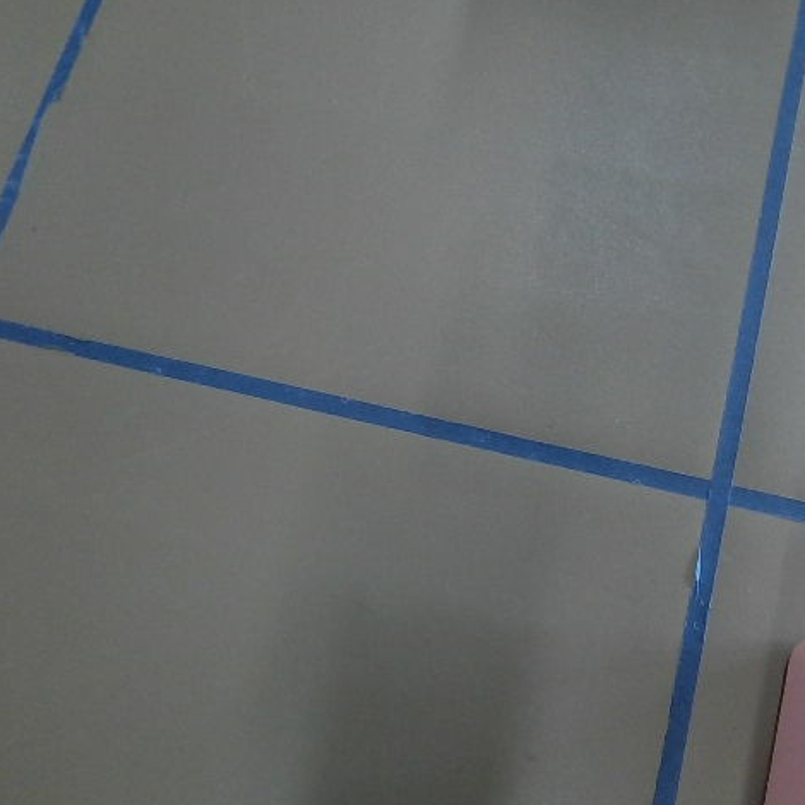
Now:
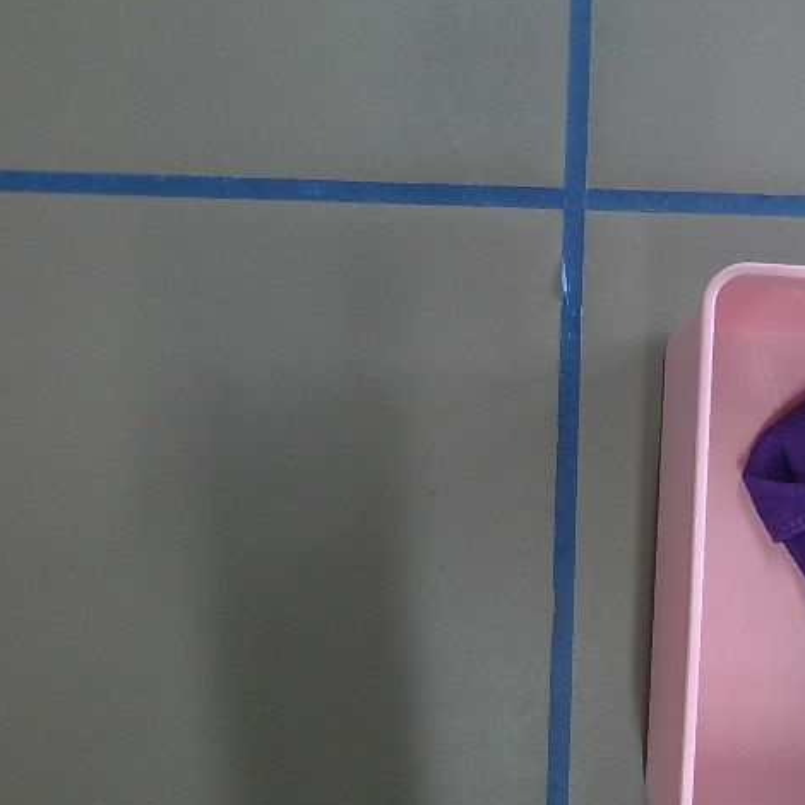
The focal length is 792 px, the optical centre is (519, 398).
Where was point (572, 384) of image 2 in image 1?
[690, 675]
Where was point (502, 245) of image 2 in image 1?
[644, 523]
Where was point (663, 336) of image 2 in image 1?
[788, 645]
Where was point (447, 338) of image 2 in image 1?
[576, 602]
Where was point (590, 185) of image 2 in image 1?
[735, 483]
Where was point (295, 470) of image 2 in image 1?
[402, 704]
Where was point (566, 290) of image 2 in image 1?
[698, 579]
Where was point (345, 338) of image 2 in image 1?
[478, 582]
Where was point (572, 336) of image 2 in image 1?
[697, 626]
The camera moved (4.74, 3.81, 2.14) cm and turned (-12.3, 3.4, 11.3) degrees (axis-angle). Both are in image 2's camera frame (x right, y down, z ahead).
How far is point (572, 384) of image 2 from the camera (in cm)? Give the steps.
Match in image 1: (690, 675)
Lens distortion: small
Without the rotation = (690, 675) rotated by (12.3, -3.4, -11.3) degrees = (667, 462)
Parallax in x = 667 - 572 = 95 px
Pixels from centre = 667 - 519 = 148 px
Depth = (focal length * move right - pixels from centre * move ahead) / parallax = (792 * 4.74 - 148 * 2.14) / 95 = (3754.08 - 316.72) / 95 = 3437.36 / 95 = 36.2 cm
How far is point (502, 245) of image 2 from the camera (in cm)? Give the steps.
Match in image 1: (644, 523)
Lens distortion: small
Without the rotation = (644, 523) rotated by (12.3, -3.4, -11.3) degrees = (601, 331)
Parallax in x = 601 - 502 = 99 px
Pixels from centre = 601 - 519 = 82 px
Depth = (focal length * move right - pixels from centre * move ahead) / parallax = (792 * 4.74 - 82 * 2.14) / 99 = (3754.08 - 175.48) / 99 = 3578.6 / 99 = 36.1 cm
